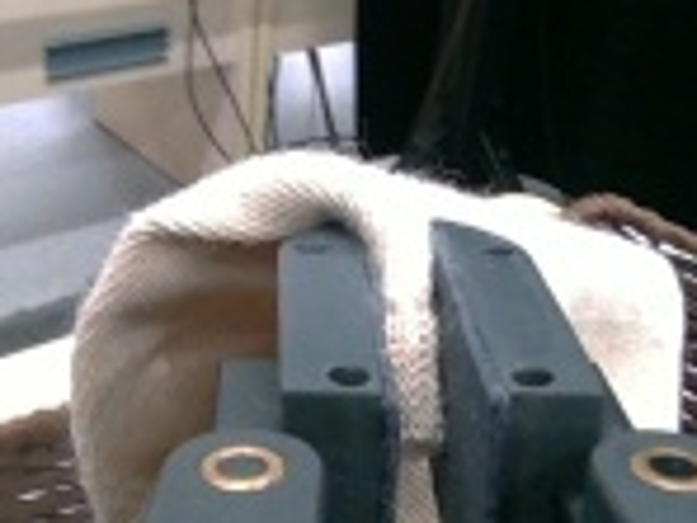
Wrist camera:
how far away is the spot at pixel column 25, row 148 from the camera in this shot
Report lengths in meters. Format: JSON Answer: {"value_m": 2.13}
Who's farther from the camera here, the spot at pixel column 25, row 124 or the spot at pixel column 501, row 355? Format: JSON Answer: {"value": "spot at pixel column 25, row 124"}
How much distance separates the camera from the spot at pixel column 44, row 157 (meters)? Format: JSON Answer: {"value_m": 2.10}
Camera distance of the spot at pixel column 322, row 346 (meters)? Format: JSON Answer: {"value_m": 0.09}
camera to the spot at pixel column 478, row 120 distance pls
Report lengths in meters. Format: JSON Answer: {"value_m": 1.69}
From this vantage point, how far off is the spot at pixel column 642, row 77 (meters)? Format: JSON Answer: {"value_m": 1.60}
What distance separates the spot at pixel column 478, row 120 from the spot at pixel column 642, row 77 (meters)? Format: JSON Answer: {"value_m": 0.26}
